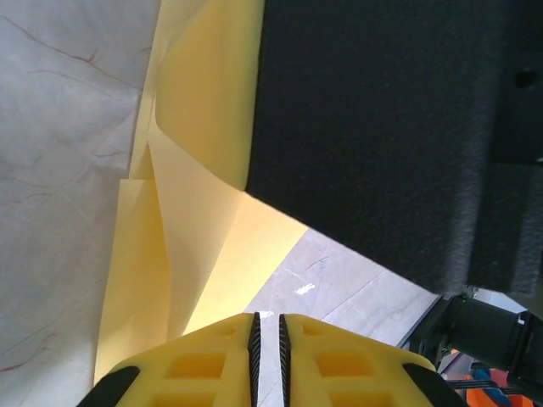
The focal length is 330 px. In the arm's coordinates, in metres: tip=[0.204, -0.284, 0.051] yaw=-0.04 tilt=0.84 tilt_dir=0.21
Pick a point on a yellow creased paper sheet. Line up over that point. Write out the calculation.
Yellow creased paper sheet: at (198, 245)
Going straight down, the gripper lands at: (195, 288)
Offset right in the image ≈ 0.002 m
Offset up in the image ≈ 0.015 m
Image right, in the arm's axes = (cos(yaw), sin(yaw)) = (cos(-0.04), sin(-0.04)) = (0.999, -0.040)
Image up, in the arm's axes = (-sin(yaw), cos(yaw)) = (0.040, 0.999)
Move = offset right × image right + offset up × image up = 0.002 × (0.999, -0.040) + 0.015 × (0.040, 0.999) = (0.003, 0.015) m
New position = tip + move = (0.204, -0.284) + (0.003, 0.015) = (0.207, -0.269) m
Length of the move = √(0.003² + 0.015²) = 0.015 m
Lined up before moving (within 0.02 m)? 0.015 < 0.02, so yes
